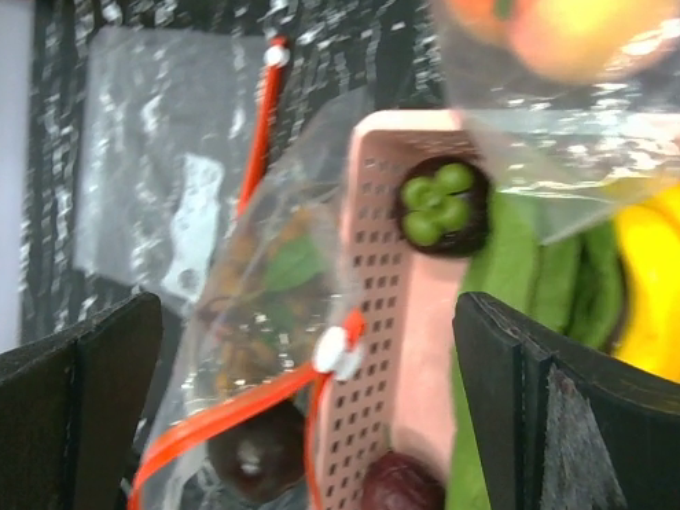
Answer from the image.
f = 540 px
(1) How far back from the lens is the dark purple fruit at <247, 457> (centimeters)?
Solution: 31.2 centimeters
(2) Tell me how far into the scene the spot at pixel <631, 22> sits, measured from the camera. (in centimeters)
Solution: 21.8 centimeters
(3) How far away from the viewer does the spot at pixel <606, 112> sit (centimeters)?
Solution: 23.7 centimeters
